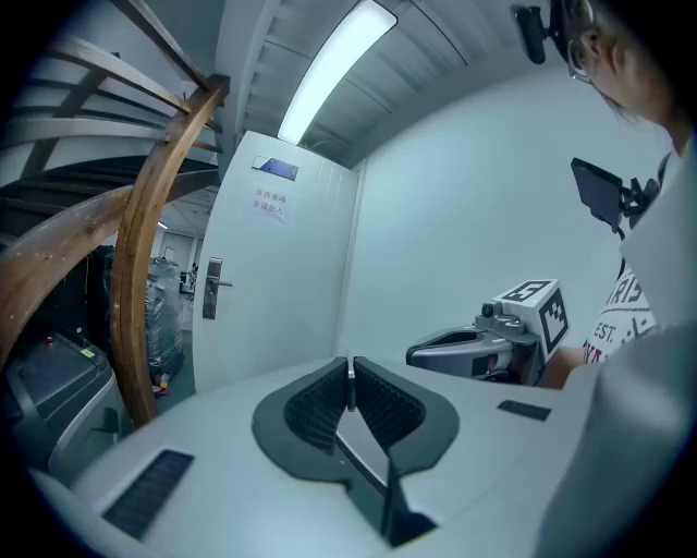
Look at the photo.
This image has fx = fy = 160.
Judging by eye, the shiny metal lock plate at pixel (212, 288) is 77.4 centimeters from the camera.
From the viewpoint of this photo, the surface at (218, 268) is 78.9 centimeters away.
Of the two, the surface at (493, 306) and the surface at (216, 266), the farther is the surface at (216, 266).
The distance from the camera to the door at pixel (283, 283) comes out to 98.9 centimeters.
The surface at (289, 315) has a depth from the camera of 100.6 centimeters.
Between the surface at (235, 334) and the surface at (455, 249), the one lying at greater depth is the surface at (235, 334).
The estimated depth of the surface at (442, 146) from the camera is 70.2 centimeters.
